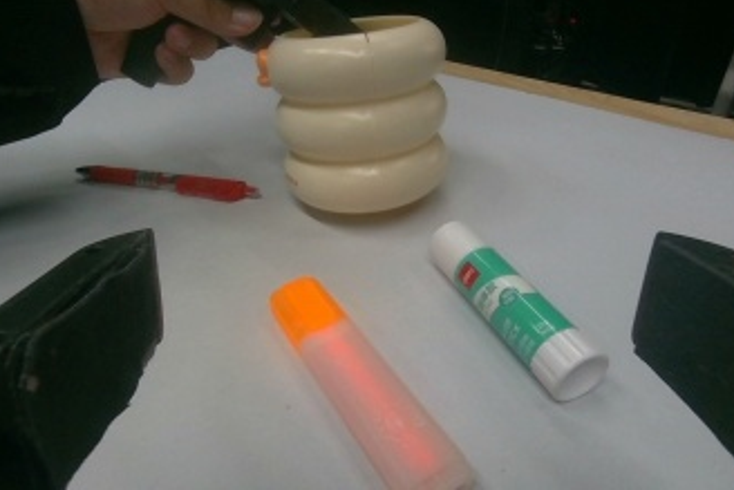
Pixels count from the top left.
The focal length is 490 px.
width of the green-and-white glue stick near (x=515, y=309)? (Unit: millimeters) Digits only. 25
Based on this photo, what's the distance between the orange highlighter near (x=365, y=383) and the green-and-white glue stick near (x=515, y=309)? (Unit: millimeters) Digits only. 69
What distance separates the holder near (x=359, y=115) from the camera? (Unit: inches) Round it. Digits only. 10
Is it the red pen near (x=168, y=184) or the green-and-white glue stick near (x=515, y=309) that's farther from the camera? red pen
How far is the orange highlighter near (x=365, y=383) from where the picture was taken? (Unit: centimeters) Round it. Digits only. 18
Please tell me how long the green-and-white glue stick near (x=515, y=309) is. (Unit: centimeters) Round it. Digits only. 10
